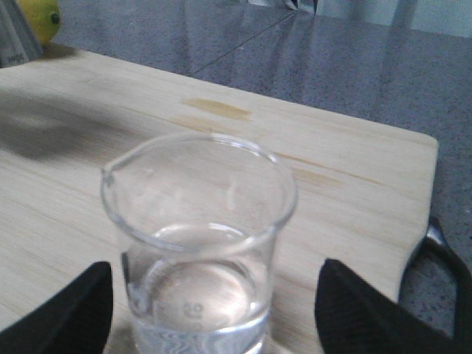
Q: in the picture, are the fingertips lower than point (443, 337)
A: no
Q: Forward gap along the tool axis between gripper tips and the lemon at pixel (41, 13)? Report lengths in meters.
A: 0.243 m
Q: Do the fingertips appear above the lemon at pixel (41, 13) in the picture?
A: no
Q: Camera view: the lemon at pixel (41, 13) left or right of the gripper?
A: left
